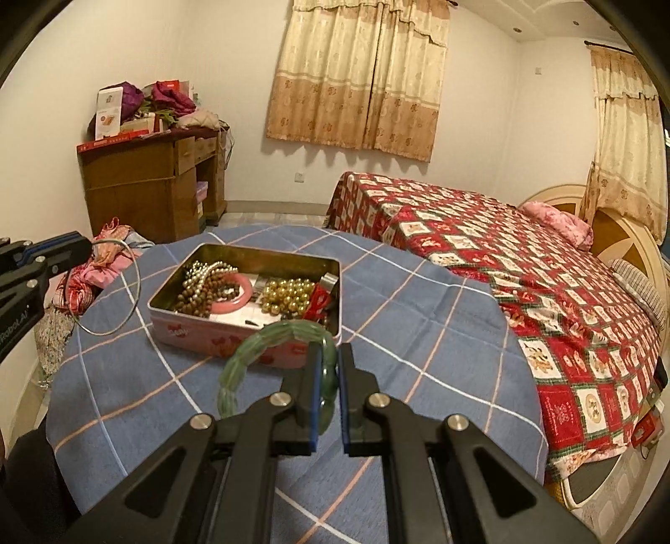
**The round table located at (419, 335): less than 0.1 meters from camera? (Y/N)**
N.

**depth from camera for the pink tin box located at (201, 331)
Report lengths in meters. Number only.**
0.224

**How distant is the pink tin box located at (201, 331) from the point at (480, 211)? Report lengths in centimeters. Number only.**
131.1

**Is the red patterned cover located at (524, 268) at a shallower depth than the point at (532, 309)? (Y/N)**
N.

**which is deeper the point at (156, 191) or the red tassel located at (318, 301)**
point at (156, 191)

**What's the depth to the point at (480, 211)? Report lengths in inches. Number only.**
42.9

